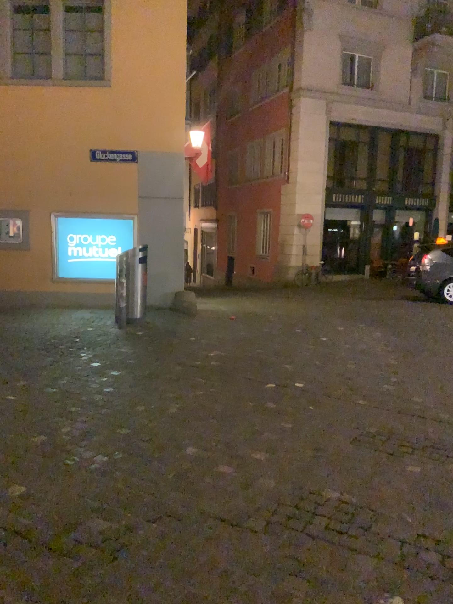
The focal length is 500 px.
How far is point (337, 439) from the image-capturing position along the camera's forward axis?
359 centimetres

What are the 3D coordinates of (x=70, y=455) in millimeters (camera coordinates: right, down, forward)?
(-1017, 1051, 3293)

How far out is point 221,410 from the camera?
4.14 meters

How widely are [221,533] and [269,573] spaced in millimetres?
352

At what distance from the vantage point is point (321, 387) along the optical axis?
4.75m

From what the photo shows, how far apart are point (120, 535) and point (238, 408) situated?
6.14 feet

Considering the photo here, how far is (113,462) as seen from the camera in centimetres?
321

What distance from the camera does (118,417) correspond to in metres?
3.96

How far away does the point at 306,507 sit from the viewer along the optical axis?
2707 mm

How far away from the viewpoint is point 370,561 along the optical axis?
227 cm

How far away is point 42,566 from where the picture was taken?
2.23 m

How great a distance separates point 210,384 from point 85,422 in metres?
1.36

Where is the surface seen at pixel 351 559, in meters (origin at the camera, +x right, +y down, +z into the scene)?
(0.57, 1.20, 2.29)

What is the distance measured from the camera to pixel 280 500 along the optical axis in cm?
278

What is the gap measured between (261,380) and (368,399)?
1054 millimetres

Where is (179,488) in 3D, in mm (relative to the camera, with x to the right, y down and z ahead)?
(-267, 1115, 2896)
